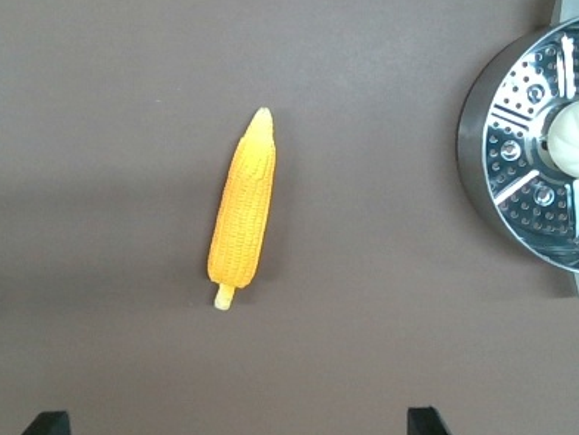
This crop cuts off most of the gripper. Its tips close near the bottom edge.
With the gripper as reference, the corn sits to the left.
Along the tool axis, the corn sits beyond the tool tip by 39.6cm.
